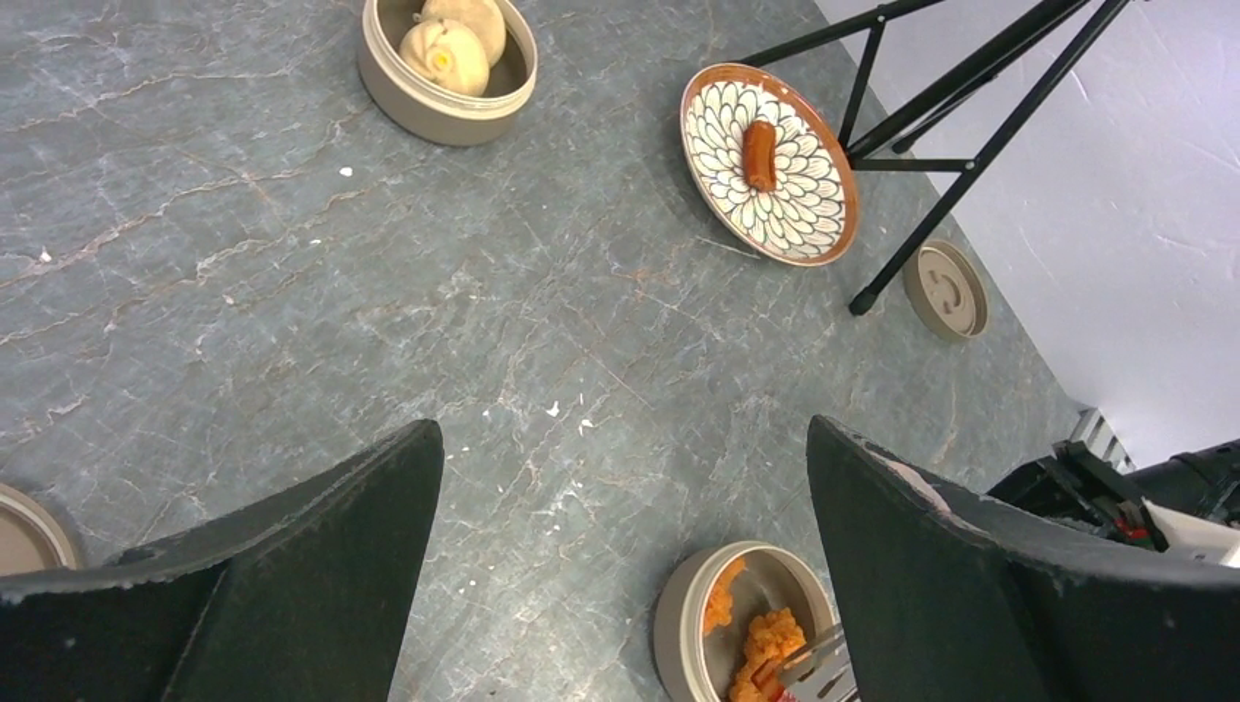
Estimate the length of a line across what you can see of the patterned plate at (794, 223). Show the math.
Physical span ≈ 20.5 cm
Opposite edges: (699, 74), (837, 257)
Span in the image = √((837 − 699)² + (257 − 74)²) = 229 px
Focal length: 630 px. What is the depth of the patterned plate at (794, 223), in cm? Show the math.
Depth = focal length × physical span / span in the image = 630 × 20.5 / 229 = 56.4 cm
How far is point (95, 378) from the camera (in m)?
0.305
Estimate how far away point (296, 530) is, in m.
0.084
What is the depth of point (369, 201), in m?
0.404
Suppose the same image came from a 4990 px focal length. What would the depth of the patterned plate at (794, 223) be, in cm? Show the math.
Depth = focal length × physical span / span in the image = 4990 × 20.5 / 229 = 446.7 cm
